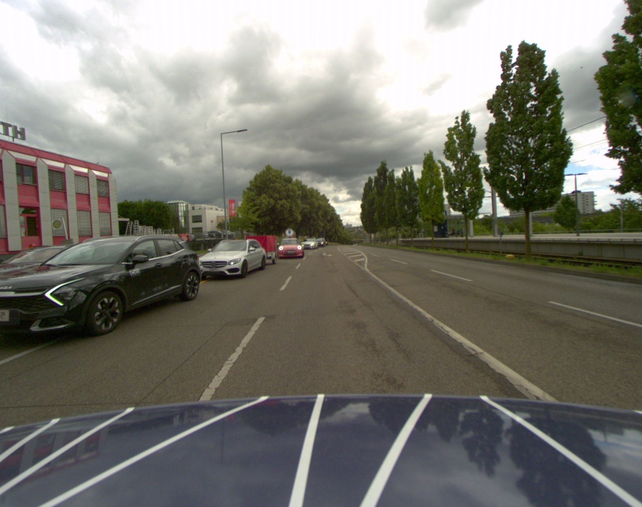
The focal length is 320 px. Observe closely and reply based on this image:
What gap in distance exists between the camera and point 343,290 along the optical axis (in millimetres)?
9140

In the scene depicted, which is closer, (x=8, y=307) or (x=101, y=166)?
(x=8, y=307)

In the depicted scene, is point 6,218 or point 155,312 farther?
point 6,218

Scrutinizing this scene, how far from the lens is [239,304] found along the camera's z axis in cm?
788

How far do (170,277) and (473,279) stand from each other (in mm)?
8793

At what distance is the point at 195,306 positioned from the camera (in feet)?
25.9

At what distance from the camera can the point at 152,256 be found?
22.0 ft

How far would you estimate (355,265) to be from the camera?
1612cm

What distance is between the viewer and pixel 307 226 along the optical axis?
186ft

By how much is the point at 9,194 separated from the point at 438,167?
29.4 m

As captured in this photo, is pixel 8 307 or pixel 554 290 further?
pixel 554 290

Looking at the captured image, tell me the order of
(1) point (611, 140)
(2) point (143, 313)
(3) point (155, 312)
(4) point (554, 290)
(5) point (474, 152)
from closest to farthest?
(2) point (143, 313)
(3) point (155, 312)
(4) point (554, 290)
(1) point (611, 140)
(5) point (474, 152)

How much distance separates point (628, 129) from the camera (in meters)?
8.82

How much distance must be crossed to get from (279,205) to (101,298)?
3598cm

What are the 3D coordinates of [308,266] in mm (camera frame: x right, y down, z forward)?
(-673, 645, 17097)

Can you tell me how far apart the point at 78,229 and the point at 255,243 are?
1880 cm

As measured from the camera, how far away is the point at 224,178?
28867 mm

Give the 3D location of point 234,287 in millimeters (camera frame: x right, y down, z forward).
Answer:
(-2866, 1100, 10547)

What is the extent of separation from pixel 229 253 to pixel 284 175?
3175cm

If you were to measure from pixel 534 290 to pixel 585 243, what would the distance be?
12522mm

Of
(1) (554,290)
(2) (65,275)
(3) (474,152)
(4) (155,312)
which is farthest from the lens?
(3) (474,152)

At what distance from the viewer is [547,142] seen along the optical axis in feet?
42.6

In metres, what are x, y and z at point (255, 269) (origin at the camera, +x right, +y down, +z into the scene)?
(-2.77, 0.67, 13.35)
